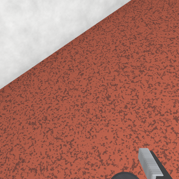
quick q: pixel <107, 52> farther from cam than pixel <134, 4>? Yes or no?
No
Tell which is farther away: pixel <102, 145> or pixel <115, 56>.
Pixel <115, 56>
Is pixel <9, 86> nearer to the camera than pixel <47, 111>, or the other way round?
Pixel <47, 111>
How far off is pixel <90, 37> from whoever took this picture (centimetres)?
~69.9 cm
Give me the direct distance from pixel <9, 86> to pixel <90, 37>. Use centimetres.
~31.7 cm
